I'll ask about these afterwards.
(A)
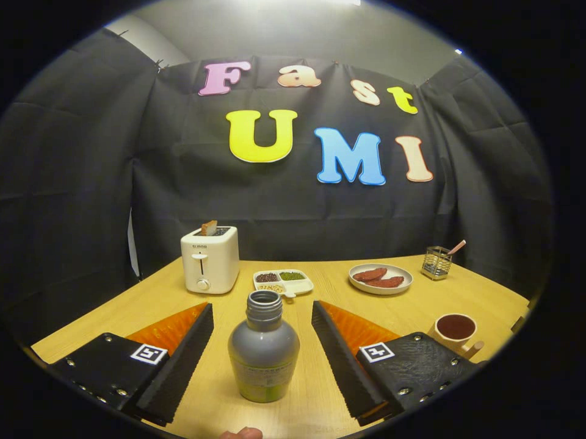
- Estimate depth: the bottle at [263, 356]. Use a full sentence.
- In this image, the depth of the bottle at [263, 356] is roughly 0.11 m.
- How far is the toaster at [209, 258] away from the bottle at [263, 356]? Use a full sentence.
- The distance of the toaster at [209, 258] from the bottle at [263, 356] is about 0.34 m.
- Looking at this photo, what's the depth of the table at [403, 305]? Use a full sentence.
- The table at [403, 305] lies at roughly 0.38 m from the camera.
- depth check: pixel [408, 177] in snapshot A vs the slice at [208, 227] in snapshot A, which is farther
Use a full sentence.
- Seen from the camera, of pixel [408, 177] in snapshot A and the slice at [208, 227] in snapshot A the further one is pixel [408, 177] in snapshot A.
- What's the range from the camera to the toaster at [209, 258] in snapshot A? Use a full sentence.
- The estimated depth of the toaster at [209, 258] in snapshot A from the camera is 0.41 m.
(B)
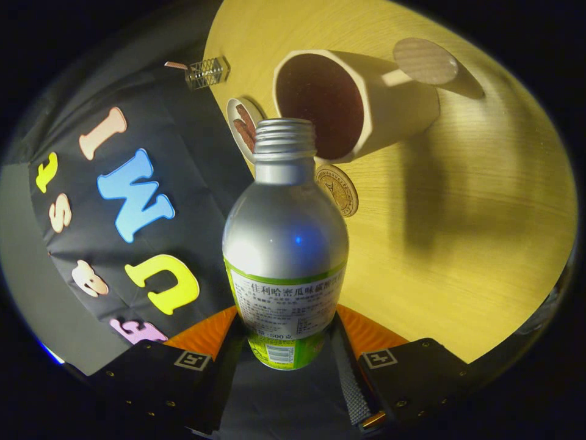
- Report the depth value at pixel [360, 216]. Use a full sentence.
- Pixel [360, 216] lies at roughly 0.33 m from the camera.
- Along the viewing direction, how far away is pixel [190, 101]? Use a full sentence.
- The distance from the camera to pixel [190, 101] comes out to 0.59 m.
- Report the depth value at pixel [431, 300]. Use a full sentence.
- From where the picture was taken, pixel [431, 300] is about 0.26 m away.
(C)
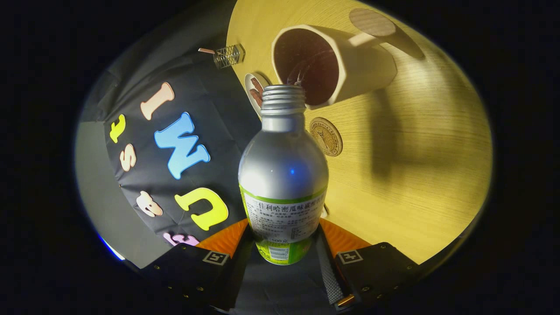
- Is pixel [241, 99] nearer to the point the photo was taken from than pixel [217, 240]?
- No.
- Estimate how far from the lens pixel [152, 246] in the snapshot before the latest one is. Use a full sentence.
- Pixel [152, 246] in the snapshot before the latest one lies at roughly 0.65 m from the camera.
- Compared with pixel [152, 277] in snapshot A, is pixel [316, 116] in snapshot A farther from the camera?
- Yes.
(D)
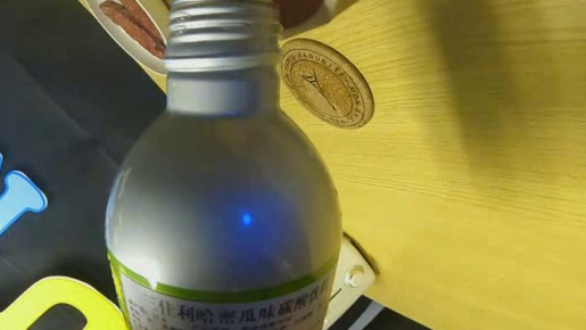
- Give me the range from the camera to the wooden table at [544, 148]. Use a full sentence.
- From the viewpoint of this photo, the wooden table at [544, 148] is 0.22 m away.
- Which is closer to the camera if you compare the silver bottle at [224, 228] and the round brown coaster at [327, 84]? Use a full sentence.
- Of the silver bottle at [224, 228] and the round brown coaster at [327, 84], nearest the camera position is the silver bottle.
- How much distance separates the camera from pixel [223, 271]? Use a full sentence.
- Pixel [223, 271] appears at a camera distance of 0.07 m.
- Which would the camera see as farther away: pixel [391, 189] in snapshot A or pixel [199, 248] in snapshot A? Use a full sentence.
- Between pixel [391, 189] in snapshot A and pixel [199, 248] in snapshot A, the greater distance from the camera belongs to pixel [391, 189] in snapshot A.
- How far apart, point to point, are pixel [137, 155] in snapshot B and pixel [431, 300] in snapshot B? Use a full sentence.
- The 3D distance between pixel [137, 155] in snapshot B and pixel [431, 300] in snapshot B comes to 1.01 m.
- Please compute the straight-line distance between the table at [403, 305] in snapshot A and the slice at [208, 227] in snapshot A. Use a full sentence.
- A string stretched from the table at [403, 305] in snapshot A to the slice at [208, 227] in snapshot A would measure 0.54 m.
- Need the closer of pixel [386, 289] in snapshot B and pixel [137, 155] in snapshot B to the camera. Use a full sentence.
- For pixel [386, 289] in snapshot B versus pixel [137, 155] in snapshot B, closer to the camera is pixel [386, 289] in snapshot B.
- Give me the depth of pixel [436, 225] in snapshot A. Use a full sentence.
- The distance between the lens and pixel [436, 225] in snapshot A is 0.89 m.
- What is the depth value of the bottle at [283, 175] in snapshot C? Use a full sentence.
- From where the picture was taken, the bottle at [283, 175] in snapshot C is about 0.08 m away.
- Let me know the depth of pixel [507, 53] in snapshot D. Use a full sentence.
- The distance from the camera to pixel [507, 53] in snapshot D comes out to 0.19 m.
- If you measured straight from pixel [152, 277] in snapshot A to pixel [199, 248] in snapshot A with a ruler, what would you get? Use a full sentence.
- Measured point to point, pixel [152, 277] in snapshot A and pixel [199, 248] in snapshot A are 0.24 m apart.
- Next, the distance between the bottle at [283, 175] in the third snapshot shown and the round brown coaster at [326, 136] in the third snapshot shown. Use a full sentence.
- The actual distance between the bottle at [283, 175] in the third snapshot shown and the round brown coaster at [326, 136] in the third snapshot shown is close to 0.28 m.
